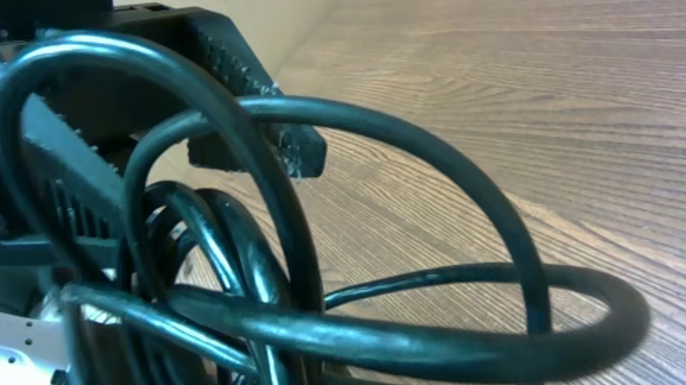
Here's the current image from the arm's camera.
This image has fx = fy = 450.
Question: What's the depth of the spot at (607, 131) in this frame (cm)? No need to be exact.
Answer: 42

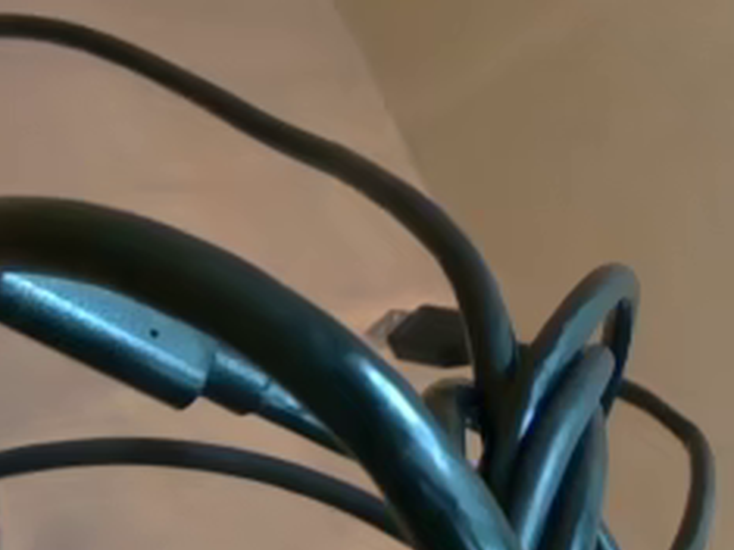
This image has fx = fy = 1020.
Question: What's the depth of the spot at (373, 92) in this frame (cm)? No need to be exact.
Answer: 94

